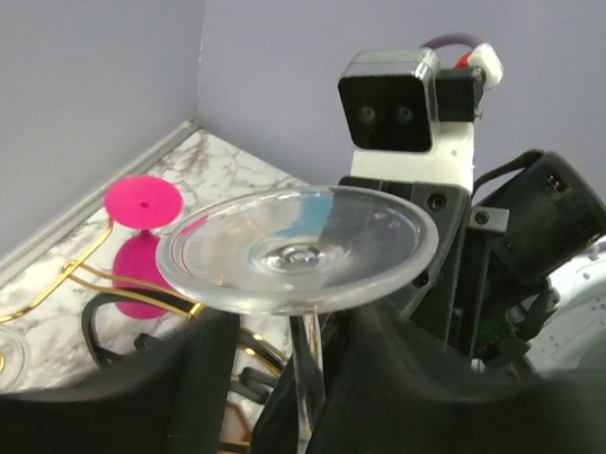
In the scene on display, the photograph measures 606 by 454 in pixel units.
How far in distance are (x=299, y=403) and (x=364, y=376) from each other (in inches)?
0.90

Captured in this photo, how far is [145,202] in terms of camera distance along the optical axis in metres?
0.457

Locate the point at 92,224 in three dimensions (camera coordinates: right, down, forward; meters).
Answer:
(-0.348, -0.003, 0.741)

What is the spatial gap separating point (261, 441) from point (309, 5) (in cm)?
78.9

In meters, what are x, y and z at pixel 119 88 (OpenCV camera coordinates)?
(-0.299, -0.226, 0.739)

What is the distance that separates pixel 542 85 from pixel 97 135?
72.7 cm

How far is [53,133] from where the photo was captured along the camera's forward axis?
25.45 inches

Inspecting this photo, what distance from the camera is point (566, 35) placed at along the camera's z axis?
0.647m

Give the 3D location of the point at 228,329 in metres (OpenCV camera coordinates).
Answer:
(-0.022, 0.031, 0.131)

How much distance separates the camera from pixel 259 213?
0.423 ft

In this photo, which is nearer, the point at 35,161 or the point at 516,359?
the point at 516,359

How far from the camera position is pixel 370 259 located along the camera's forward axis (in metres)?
0.106

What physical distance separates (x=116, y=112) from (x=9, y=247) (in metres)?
0.271

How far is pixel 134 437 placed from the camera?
6.5 cm

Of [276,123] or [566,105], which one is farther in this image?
[276,123]

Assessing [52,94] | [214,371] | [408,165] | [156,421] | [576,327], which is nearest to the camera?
[156,421]

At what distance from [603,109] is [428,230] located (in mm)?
750

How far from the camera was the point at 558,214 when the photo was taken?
10.03 inches

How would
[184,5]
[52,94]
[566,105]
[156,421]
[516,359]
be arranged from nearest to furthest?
[156,421] < [516,359] < [52,94] < [566,105] < [184,5]

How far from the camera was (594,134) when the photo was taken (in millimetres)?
710

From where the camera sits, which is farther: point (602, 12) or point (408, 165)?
point (602, 12)

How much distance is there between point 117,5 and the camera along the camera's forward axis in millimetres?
643

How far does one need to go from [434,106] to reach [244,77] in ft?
2.570
